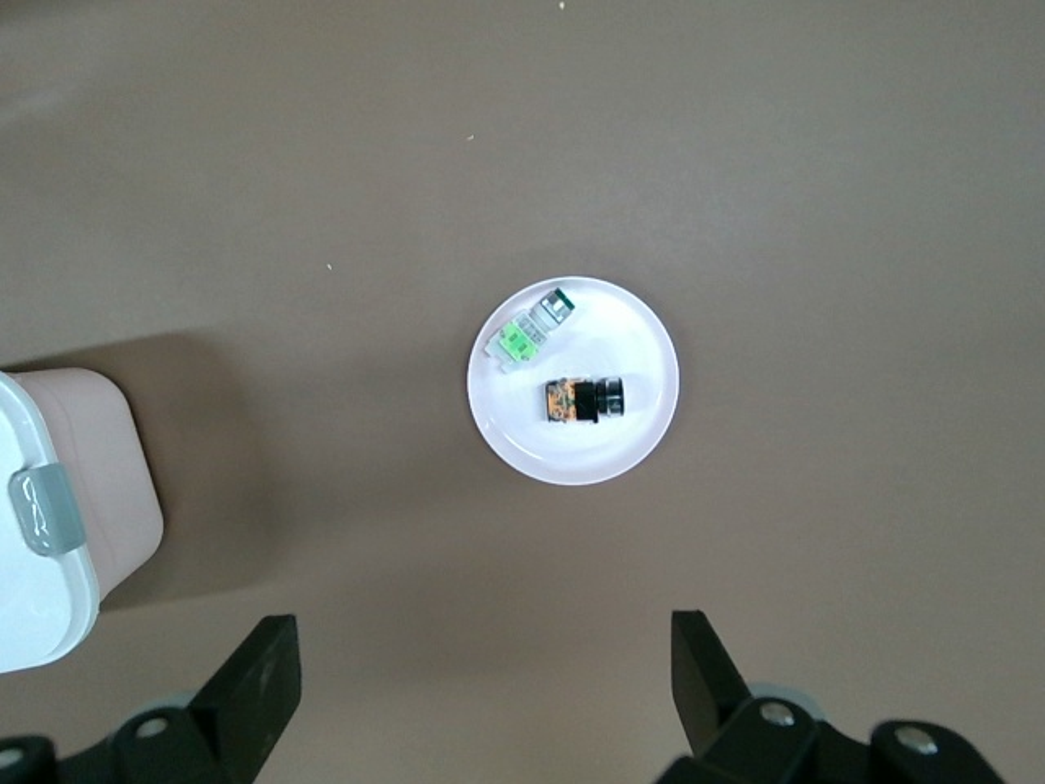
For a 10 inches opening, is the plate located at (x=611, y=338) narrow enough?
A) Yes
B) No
A
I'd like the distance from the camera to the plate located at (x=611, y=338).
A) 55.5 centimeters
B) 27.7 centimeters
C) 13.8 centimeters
A
